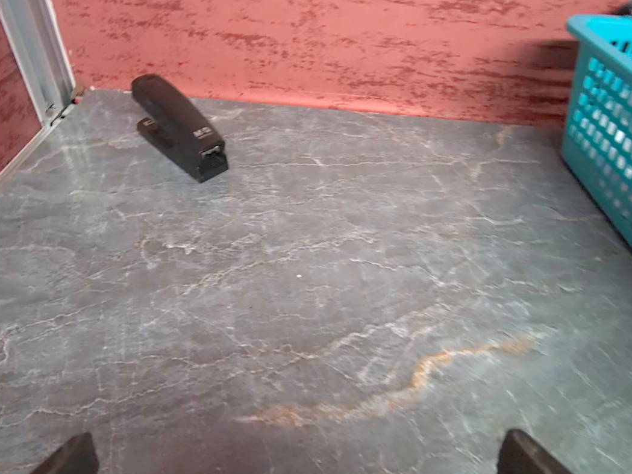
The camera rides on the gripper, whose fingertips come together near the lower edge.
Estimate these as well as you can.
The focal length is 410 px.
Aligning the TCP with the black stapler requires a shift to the left.
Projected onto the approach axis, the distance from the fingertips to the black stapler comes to 10.2 in.
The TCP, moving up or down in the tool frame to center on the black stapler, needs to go 0.3 in up.
